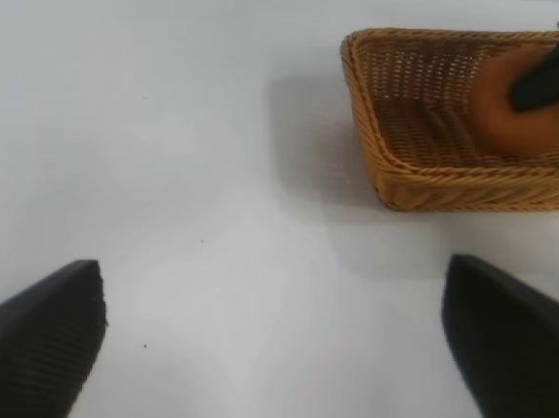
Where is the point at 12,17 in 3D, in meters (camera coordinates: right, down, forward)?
(-0.314, -0.225, 0.582)

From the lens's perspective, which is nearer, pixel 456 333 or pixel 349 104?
pixel 456 333

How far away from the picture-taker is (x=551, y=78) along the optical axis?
1.294ft

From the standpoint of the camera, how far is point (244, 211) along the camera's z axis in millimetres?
453

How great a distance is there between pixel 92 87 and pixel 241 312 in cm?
30.0

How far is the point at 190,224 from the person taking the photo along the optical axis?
43.9 centimetres

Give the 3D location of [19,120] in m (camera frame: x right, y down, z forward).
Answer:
(-0.255, -0.088, 0.491)

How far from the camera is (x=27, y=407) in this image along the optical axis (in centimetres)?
9.1

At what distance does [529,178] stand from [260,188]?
0.227m

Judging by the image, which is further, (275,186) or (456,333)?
(275,186)

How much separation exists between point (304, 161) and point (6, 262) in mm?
274

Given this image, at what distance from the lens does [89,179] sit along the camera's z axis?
457mm

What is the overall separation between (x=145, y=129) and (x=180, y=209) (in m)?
0.106

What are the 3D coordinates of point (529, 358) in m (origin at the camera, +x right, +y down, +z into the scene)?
(0.044, 0.026, 0.090)

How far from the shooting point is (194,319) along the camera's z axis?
390 millimetres

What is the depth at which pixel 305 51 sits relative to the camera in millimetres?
599

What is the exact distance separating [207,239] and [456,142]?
10.50 inches

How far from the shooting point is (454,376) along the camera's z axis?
0.384m

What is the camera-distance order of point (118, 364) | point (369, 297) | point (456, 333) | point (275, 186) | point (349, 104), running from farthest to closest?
point (349, 104), point (275, 186), point (369, 297), point (118, 364), point (456, 333)

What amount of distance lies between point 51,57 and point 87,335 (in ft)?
1.704

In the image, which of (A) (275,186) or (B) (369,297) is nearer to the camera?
(B) (369,297)

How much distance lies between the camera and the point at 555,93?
396mm

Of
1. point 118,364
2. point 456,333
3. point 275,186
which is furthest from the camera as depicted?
point 275,186
